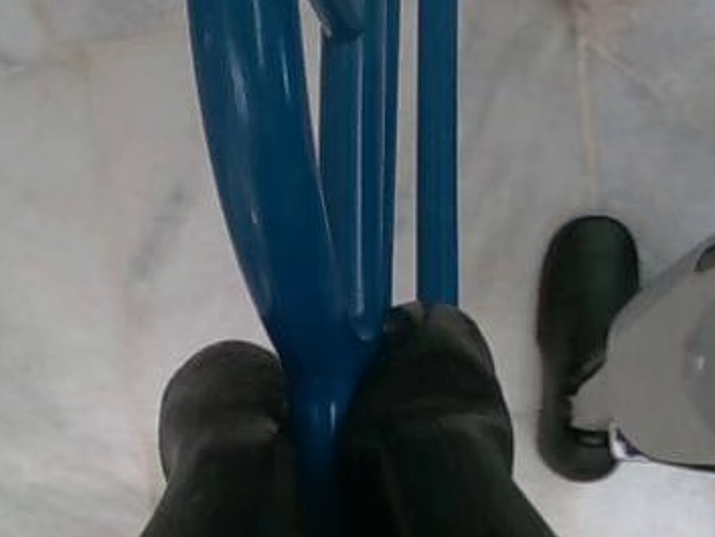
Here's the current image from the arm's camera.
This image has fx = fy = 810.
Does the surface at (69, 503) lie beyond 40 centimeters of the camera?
yep
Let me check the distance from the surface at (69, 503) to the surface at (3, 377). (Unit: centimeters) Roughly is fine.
They're about 12 centimeters apart.
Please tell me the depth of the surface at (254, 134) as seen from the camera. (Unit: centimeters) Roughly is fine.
It's about 7 centimeters away.
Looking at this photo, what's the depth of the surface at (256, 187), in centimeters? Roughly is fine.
It's about 7 centimeters away.
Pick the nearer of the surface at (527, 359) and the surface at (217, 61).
The surface at (217, 61), I think.
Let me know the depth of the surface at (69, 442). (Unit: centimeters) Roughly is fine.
63 centimeters, roughly.
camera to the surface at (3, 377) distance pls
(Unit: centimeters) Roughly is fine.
It's about 63 centimeters away.
